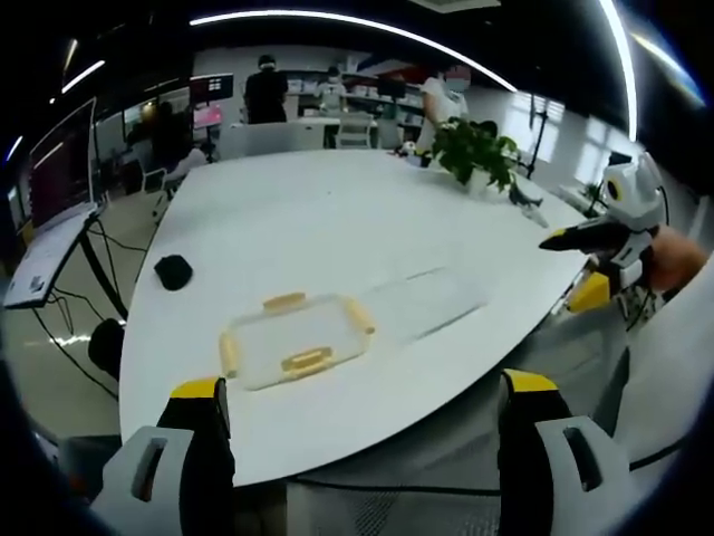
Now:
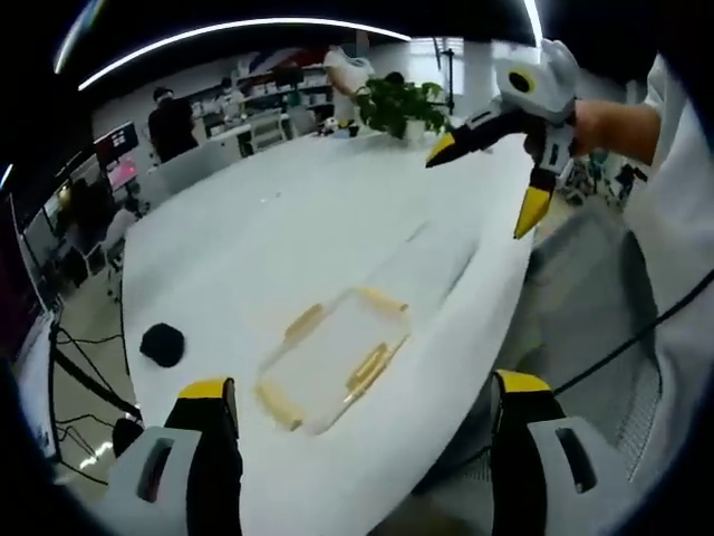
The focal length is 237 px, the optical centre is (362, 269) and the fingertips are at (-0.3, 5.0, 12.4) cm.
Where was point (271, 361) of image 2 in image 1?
[245, 321]
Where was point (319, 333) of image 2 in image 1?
[292, 318]
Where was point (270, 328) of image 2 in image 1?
[260, 294]
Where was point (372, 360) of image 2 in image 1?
[312, 355]
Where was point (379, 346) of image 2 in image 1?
[324, 348]
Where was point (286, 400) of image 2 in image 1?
[235, 353]
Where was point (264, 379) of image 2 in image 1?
[232, 331]
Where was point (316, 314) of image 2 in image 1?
[295, 302]
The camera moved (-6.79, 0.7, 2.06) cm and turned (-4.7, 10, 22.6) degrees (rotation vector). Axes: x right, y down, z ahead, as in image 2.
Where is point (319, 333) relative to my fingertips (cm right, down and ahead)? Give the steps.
Same point in image 1: (292, 318)
Lens distortion: small
Without the rotation = (292, 318) rotated by (4.7, -10, -22.6) degrees = (269, 333)
Disparity in x = 269 - 319 = -50 px
Pixels from centre = 269 - 362 = -93 px
Depth = (focal length * move right - pixels from centre * move ahead) / disparity = (237 * (-6.79) - (-93) * 2.06) / (-50) = (-1609.23 - (-191.58)) / (-50) = -1417.65 / (-50) = 28.4 cm
Right of the camera ~ -5.4 cm
Down from the camera ~ 8.0 cm
From the fingertips = (right, down, depth) - fingertips = (-5.4, 8.0, 28.4) - (-0.3, 5.0, 12.4) = (-5.1, 3.0, 16.0) cm
Between the fingers? no
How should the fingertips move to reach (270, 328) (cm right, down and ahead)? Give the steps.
Same point in image 1: (260, 294)
Lens distortion: small
Without the rotation = (260, 294) rotated by (4.7, -10, -22.6) degrees = (225, 325)
Disparity in x = 225 - 270 = -45 px
Pixels from centre = 225 - 362 = -137 px
Depth = (focal length * move right - pixels from centre * move ahead) / disparity = (237 * (-6.79) - (-137) * 2.06) / (-45) = (-1609.23 - (-282.22)) / (-45) = -1327.01 / (-45) = 29.5 cm
Right of the camera ~ -12.4 cm
Down from the camera ~ 8.1 cm
From the fingertips = (right, down, depth) - fingertips = (-12.4, 8.1, 29.5) - (-0.3, 5.0, 12.4) = (-12.1, 3.1, 17.1) cm
Between the fingers? no
